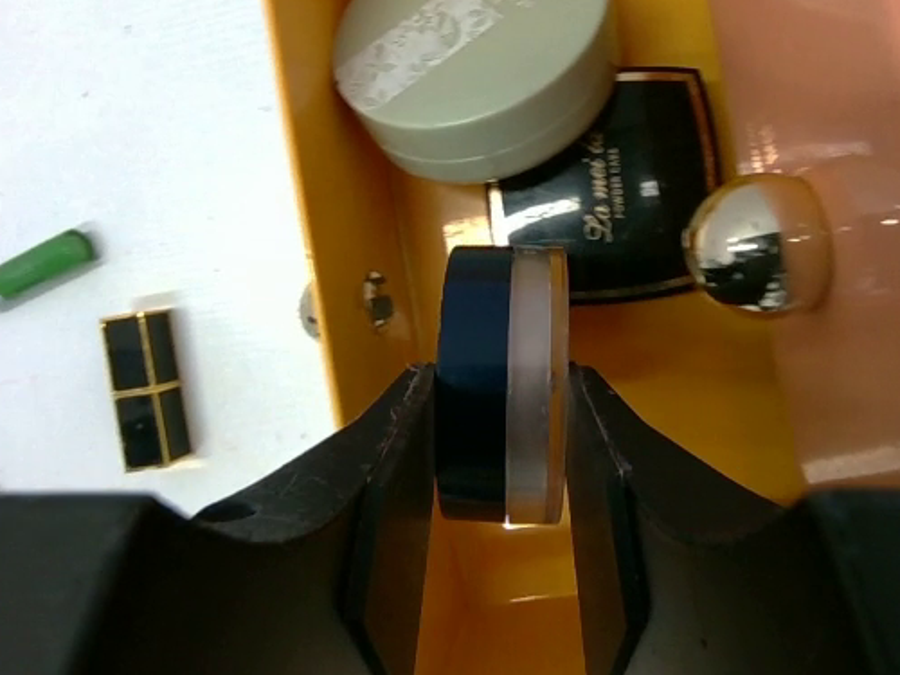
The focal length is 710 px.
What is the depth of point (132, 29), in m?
0.347
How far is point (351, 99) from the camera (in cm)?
18.1
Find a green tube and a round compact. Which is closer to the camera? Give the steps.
Green tube: pixel (67, 251), depth ≈ 33.9 cm
Round compact: pixel (476, 49), depth ≈ 17.9 cm
Depths: 17.9 < 33.9
Closer to the camera: round compact
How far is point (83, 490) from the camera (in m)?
0.356
